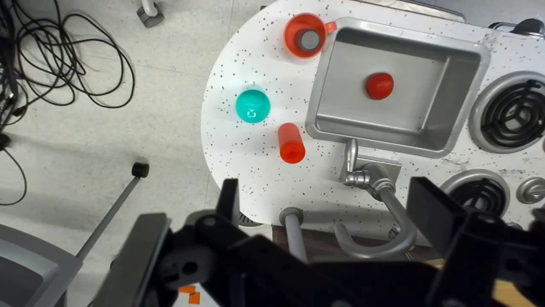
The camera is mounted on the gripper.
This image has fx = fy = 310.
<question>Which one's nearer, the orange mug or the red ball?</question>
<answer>Looking at the orange mug and the red ball, the camera sits closer to the orange mug.</answer>
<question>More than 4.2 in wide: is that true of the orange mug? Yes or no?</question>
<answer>No</answer>
